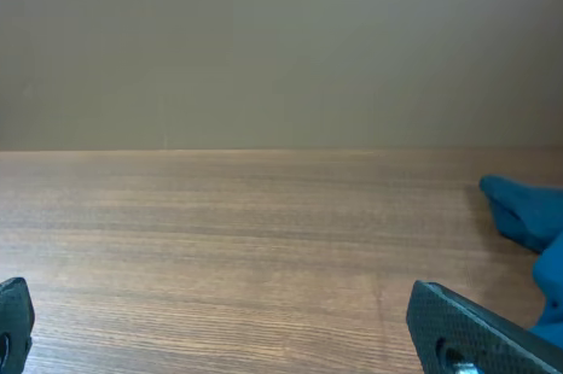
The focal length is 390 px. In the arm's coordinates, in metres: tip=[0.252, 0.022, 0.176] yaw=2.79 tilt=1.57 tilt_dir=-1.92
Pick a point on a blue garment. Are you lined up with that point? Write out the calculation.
Blue garment: at (559, 221)
Spot straight below the gripper: below the image
Offset right in the image ≈ 0.276 m
Offset up in the image ≈ 0.213 m
Image right, in the arm's axes = (cos(yaw), sin(yaw)) = (cos(2.79), sin(2.79)) = (-0.939, 0.344)
Image up, in the arm's axes = (-sin(yaw), cos(yaw)) = (-0.344, -0.939)
Move = offset right × image right + offset up × image up = 0.276 × (-0.939, 0.344) + 0.213 × (-0.344, -0.939) = (-0.332, -0.105) m
Goal = tip + move = (0.252, 0.022) + (-0.332, -0.105) = (-0.080, -0.083) m
Length of the move = √((-0.332)² + (-0.105)²) = 0.348 m
Lined up (within 0.02 m)? 0.348 ≥ 0.02, so no
